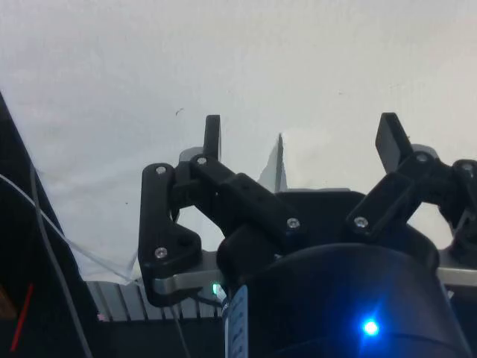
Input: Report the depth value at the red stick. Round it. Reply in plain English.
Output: I'd say 66 in.
